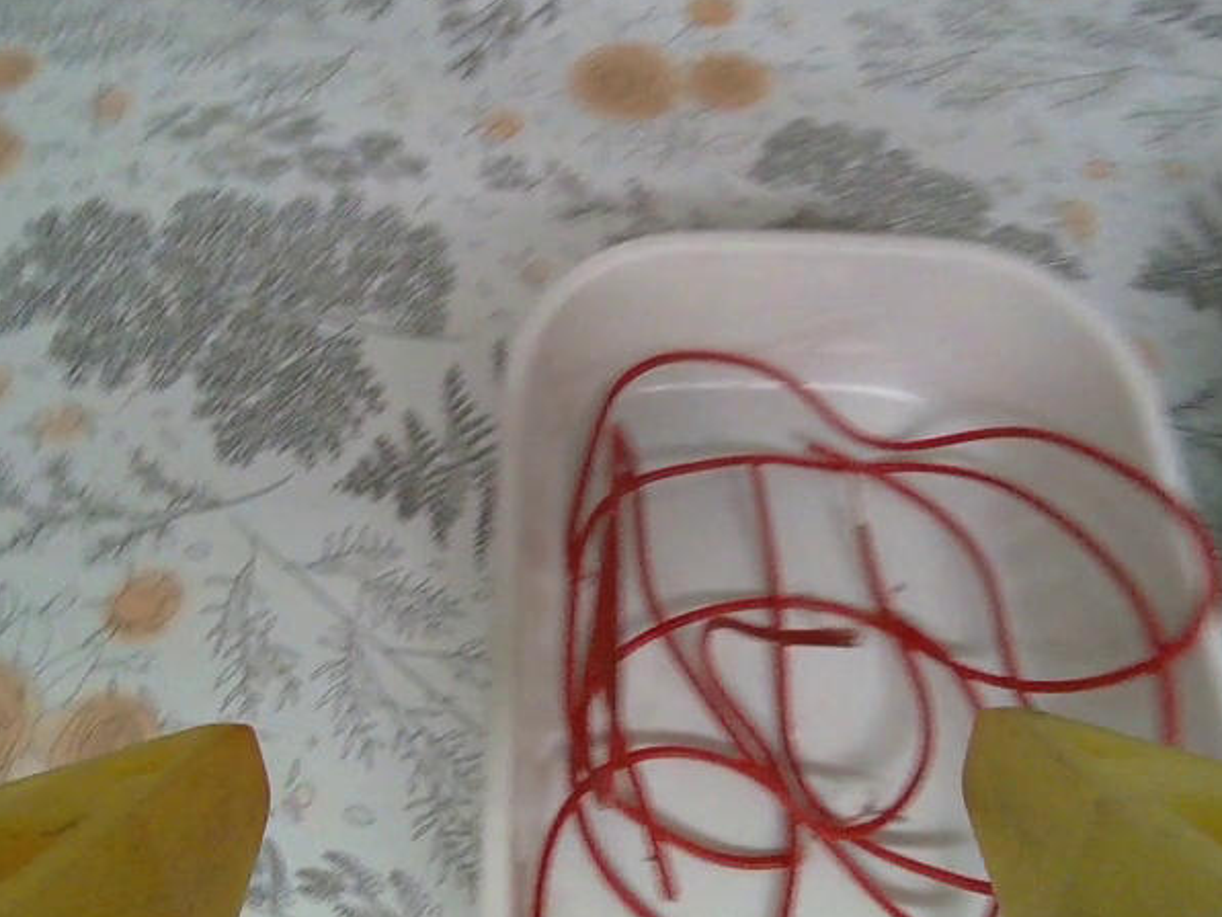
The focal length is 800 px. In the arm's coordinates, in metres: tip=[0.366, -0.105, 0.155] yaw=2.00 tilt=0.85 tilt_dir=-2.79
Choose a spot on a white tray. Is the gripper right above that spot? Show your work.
White tray: pixel (925, 335)
Going straight down, the gripper lands at: (570, 781)
Offset right in the picture ~ 0.102 m
Offset up in the picture ~ 0.119 m
Picture right, in the arm's axes = (cos(yaw), sin(yaw)) = (cos(2.00), sin(2.00)) = (-0.416, 0.909)
Picture up, in the arm's axes = (-sin(yaw), cos(yaw)) = (-0.909, -0.416)
Move = offset right * picture right + offset up * picture up = 0.102 * (-0.416, 0.909) + 0.119 * (-0.909, -0.416) = (-0.151, 0.043) m
New position = tip + move = (0.366, -0.105) + (-0.151, 0.043) = (0.215, -0.062) m
Distance to move = sqrt((-0.151)**2 + 0.043**2) = 0.157 m
Lined up (within 0.02 m)? 0.157 >= 0.02, so no
